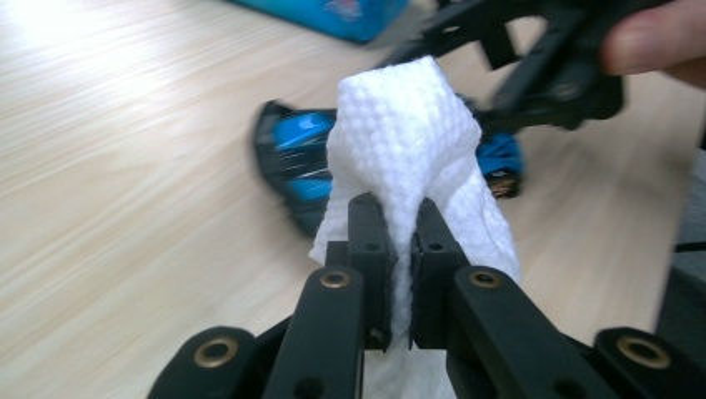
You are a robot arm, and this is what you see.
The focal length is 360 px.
**Question:** the depth at the spot at (180, 177)? Roughly is fine.
**Answer:** 18cm

**Question:** the camera and the spot at (237, 298) more than 9cm apart?
**Answer:** yes

**Question:** What depth does the camera see the spot at (408, 218) at? Roughly is fine.
**Answer:** 8cm

**Question:** What is the direct line distance between the spot at (237, 298) and the spot at (605, 162)? Roughly is fine.
**Answer:** 24cm

